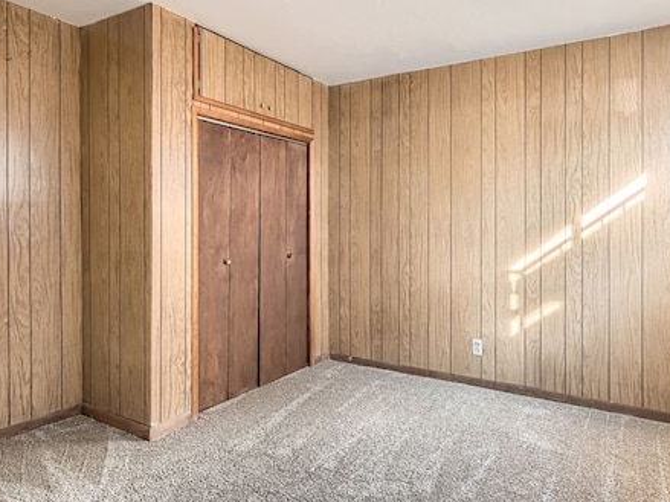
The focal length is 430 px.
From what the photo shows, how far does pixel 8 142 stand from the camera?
2.75m

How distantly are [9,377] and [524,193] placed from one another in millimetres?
3426

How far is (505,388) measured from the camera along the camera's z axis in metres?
3.13

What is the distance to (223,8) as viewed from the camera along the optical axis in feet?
8.32

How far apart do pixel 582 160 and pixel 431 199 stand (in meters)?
1.15

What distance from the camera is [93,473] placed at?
2364 millimetres

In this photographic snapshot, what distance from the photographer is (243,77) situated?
10.3 feet

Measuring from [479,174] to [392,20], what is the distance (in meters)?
1.28

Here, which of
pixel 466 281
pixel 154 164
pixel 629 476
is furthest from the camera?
pixel 466 281

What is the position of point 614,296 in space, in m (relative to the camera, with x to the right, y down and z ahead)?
(1.86, 0.30, 2.68)

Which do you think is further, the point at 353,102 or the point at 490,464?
the point at 353,102

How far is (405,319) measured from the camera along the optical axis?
12.0ft

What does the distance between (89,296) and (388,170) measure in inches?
91.8

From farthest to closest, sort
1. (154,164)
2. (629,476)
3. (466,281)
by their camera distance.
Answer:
(466,281)
(154,164)
(629,476)

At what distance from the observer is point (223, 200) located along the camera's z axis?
3142 millimetres

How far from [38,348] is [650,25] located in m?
4.26

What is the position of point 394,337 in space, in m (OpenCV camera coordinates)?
(0.53, 0.74, 3.72)

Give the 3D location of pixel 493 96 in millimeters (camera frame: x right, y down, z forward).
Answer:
(1198, -1160, 3068)

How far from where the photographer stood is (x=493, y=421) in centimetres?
268

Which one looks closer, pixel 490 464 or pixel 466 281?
pixel 490 464

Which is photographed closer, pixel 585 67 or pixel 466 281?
pixel 585 67

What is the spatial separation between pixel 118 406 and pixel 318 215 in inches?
79.8

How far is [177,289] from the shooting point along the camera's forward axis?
9.26 feet
